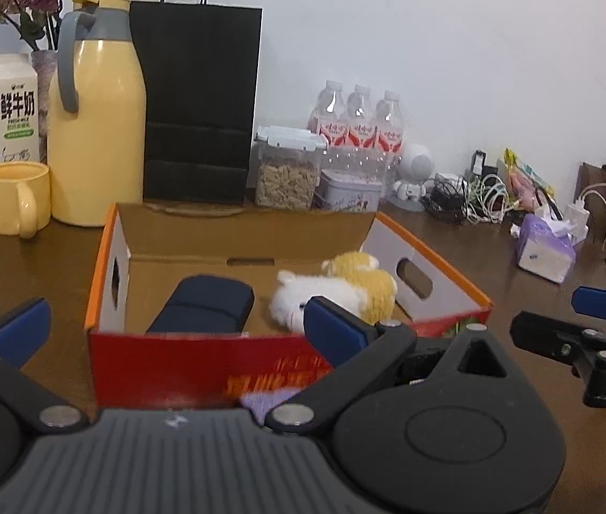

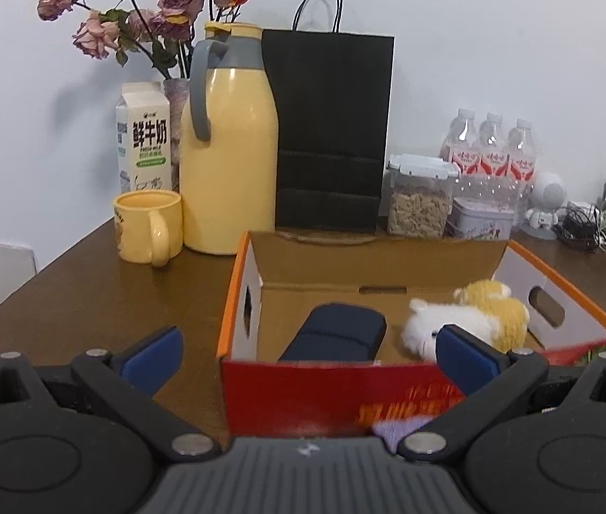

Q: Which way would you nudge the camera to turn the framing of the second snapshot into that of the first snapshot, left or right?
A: right
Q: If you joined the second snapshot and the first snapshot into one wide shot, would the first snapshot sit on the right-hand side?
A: yes
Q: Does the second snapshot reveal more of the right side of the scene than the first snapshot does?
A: no
